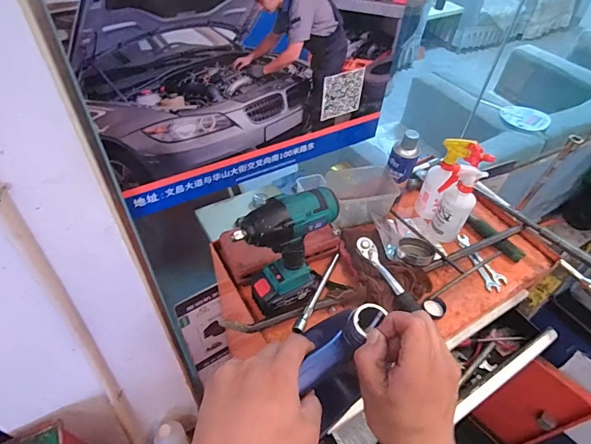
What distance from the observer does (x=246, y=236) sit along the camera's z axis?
22.22 inches

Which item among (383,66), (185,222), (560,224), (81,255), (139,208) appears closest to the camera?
(81,255)

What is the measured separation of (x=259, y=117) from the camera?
73.6 centimetres

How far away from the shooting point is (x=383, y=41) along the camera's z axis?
760 mm

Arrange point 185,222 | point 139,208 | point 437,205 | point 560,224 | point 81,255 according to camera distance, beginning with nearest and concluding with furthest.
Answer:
point 81,255 < point 139,208 < point 437,205 < point 185,222 < point 560,224

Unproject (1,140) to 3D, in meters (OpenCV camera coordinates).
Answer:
(-0.362, -0.100, 0.470)

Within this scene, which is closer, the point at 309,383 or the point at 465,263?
the point at 309,383

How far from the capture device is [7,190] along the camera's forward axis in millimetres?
508

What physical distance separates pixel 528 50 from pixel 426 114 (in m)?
0.742

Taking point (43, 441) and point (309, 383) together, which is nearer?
point (309, 383)

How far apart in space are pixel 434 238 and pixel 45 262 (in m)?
0.799

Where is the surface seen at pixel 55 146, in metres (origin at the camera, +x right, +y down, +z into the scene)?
(-0.328, -0.103, 0.523)

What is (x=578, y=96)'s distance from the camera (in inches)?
79.23

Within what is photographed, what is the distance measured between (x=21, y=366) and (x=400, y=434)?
2.519 feet

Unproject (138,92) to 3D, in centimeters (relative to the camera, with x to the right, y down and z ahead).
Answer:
(-24.2, -19.9, 59.0)

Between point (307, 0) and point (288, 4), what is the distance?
0.036 meters

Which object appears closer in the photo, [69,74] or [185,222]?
[69,74]

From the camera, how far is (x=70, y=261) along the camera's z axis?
25.42 inches

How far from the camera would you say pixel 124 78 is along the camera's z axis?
0.564 meters

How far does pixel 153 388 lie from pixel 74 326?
1.255 ft

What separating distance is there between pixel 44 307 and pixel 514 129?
1749 millimetres

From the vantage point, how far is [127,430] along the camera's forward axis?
3.412 ft

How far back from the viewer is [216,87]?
64.8 centimetres
